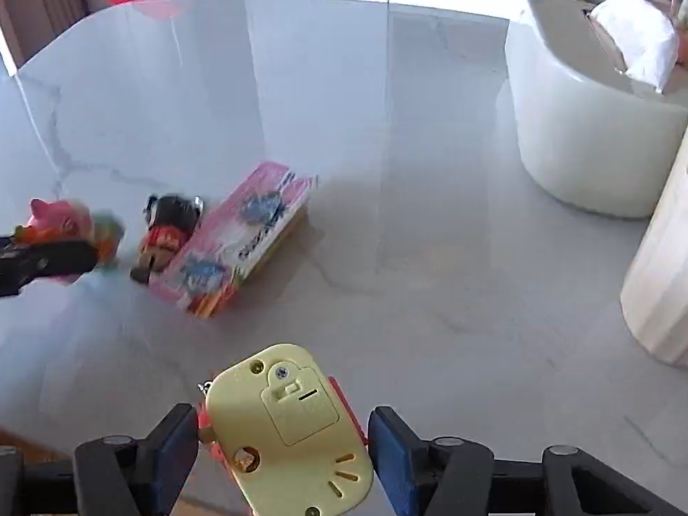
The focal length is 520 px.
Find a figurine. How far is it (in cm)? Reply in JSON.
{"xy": [166, 236], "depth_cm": 30.2}
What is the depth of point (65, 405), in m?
0.27
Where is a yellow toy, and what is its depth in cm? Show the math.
Location: (291, 440)
Edge pixels: (229, 470), (348, 408)
Size in the image = √((348 - 229)² + (470 - 408)²) = 134 px
Real size ≈ 3.4 cm
Depth = focal length · real size / size in the image = 520 · 3.4 / 134 = 13.2 cm
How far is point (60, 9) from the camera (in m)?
1.34
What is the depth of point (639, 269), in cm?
24.3
